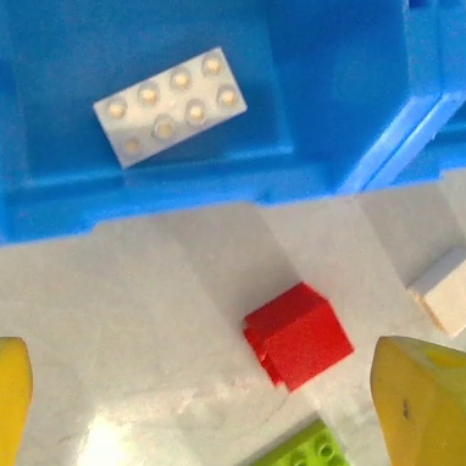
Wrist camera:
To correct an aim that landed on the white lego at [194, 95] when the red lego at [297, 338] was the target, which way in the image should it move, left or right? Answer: Right.
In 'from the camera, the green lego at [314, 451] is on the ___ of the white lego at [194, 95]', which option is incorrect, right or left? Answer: Left.
